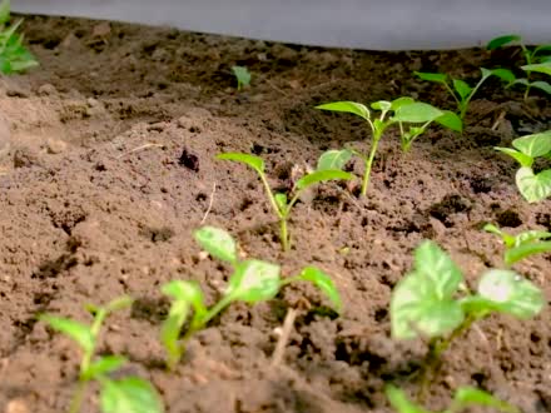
<question>Please report the distance between the lens and the green leaf near x=427, y=295.</question>
<answer>Approx. 70.4 cm.</answer>
<question>Do you know how wide the green leaf near x=427, y=295 is?</question>
<answer>Approx. 4.0 cm.</answer>
